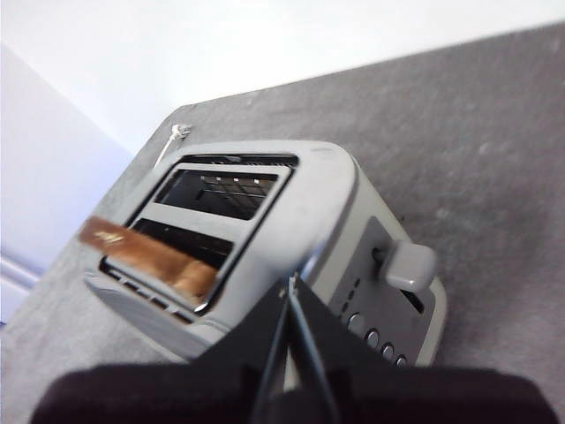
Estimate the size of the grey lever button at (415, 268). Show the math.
Physical size ~ 2.8 cm
Opposite edges: (385, 258), (435, 275)
Size in the image = sqrt((435 - 385)**2 + (275 - 258)**2) = 53 px
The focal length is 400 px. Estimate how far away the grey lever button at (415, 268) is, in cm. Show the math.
Depth = focal length * physical size / size in the image = 400 * 2.8 / 53 = 21.1 cm
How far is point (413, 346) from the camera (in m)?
0.267
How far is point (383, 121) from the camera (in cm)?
52.5
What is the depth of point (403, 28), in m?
0.546
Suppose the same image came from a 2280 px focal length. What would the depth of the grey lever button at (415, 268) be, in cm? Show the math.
Depth = focal length * physical size / size in the image = 2280 * 2.8 / 53 = 120.5 cm
